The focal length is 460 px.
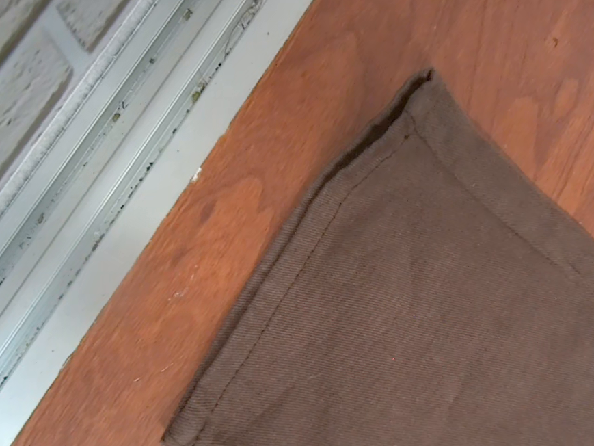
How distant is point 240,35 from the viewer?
292 mm

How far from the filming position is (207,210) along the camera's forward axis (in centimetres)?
24.9

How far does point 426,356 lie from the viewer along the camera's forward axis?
9.31 inches

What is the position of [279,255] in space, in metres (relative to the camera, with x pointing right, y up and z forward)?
(-0.008, -0.017, 0.245)

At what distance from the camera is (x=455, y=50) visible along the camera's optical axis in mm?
272

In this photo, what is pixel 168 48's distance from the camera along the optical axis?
0.303m

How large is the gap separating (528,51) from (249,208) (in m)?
0.188

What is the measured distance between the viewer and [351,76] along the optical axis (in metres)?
0.265

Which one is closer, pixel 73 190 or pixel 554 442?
pixel 554 442

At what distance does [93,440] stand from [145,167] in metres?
0.133

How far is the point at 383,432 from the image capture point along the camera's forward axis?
0.227m

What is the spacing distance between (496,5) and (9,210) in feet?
0.964

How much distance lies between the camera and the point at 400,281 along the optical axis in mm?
244

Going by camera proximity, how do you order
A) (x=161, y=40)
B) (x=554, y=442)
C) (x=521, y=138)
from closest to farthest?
1. (x=554, y=442)
2. (x=521, y=138)
3. (x=161, y=40)

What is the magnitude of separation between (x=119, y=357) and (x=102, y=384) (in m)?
0.014

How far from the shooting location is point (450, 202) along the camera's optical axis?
10.01 inches

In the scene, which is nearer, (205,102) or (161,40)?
(205,102)

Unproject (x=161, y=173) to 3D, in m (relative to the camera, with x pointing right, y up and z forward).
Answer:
(-0.069, 0.022, 0.270)

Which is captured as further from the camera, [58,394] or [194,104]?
[194,104]

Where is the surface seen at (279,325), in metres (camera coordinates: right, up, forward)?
(-0.008, -0.051, 0.237)

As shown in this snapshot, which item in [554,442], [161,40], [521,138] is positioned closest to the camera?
[554,442]

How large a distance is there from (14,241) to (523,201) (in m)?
0.282

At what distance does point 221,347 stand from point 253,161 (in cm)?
9.1
